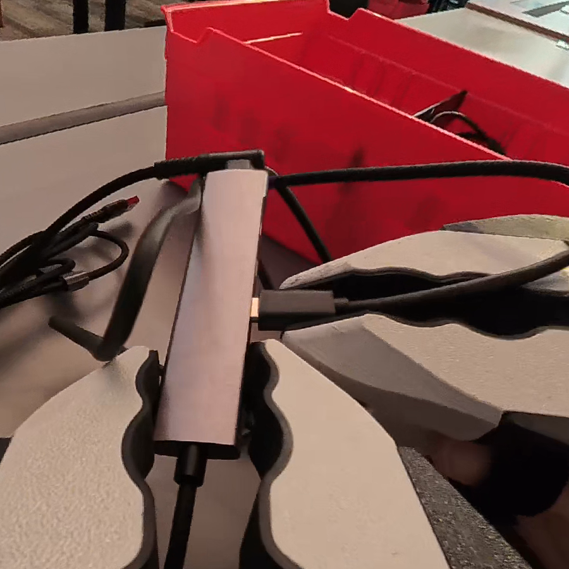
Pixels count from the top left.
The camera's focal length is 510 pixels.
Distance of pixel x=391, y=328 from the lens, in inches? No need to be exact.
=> The depth is 5 in.
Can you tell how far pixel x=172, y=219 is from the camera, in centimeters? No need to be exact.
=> I'd estimate 13 cm.
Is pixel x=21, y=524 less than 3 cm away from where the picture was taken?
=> No.
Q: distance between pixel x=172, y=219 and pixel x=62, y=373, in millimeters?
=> Estimated: 123 mm.
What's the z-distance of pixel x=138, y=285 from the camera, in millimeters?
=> It's about 112 mm away.
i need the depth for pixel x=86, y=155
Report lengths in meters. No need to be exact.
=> I'd estimate 0.38 m.
